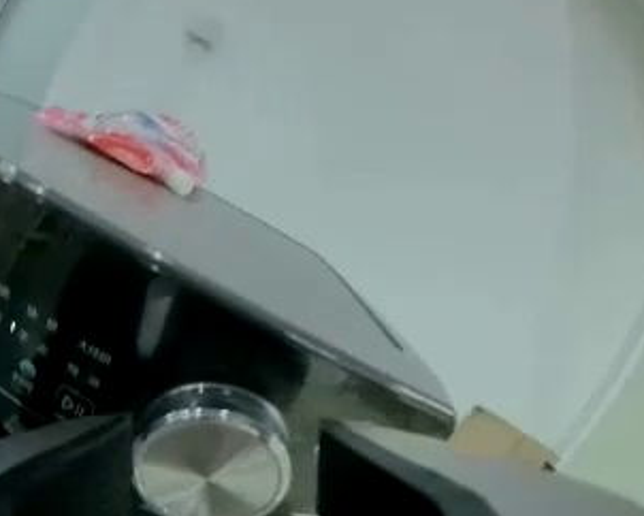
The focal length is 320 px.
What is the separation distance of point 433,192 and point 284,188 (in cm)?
43.4

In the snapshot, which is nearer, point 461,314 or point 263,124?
point 263,124

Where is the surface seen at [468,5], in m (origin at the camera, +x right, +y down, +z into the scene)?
(0.509, -0.775, 0.893)

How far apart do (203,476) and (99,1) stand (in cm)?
124.9

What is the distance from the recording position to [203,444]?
9.1 centimetres

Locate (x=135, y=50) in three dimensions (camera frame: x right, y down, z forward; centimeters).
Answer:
(-51.3, -63.9, 75.4)

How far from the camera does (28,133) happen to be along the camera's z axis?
0.155 meters

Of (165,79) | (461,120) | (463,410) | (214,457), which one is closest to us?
(214,457)

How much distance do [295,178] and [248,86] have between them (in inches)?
11.55

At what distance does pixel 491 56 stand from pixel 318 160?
66.1cm

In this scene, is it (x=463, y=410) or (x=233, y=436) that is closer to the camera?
(x=233, y=436)

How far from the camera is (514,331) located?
1.093 meters

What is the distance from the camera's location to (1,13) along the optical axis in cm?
84.5

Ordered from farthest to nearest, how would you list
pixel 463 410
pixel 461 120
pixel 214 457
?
pixel 463 410 → pixel 461 120 → pixel 214 457

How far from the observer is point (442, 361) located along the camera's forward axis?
1.062 m

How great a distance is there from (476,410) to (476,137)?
904 mm

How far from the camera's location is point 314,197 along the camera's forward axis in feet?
2.989

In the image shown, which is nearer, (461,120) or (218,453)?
(218,453)

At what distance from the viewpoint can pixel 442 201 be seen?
97.3 centimetres

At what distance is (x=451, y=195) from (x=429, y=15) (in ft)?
1.779

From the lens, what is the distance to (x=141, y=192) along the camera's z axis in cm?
20.5

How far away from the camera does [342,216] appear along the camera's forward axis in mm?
933

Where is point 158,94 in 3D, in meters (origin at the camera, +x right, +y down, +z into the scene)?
(-0.444, -0.484, 0.791)
